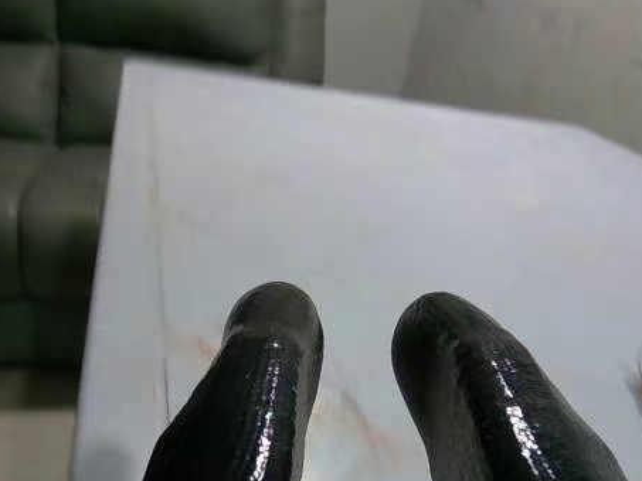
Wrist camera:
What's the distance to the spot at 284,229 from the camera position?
approximately 40.8 centimetres

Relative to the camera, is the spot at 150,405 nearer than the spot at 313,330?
no

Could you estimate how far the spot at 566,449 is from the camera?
approximately 6.1 centimetres

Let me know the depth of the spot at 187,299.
approximately 30.1 centimetres

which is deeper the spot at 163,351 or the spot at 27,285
the spot at 27,285

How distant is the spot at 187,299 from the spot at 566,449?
approximately 25.9 centimetres

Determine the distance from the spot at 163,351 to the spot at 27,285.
approximately 86.3 centimetres

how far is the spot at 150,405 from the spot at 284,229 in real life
approximately 20.0 centimetres

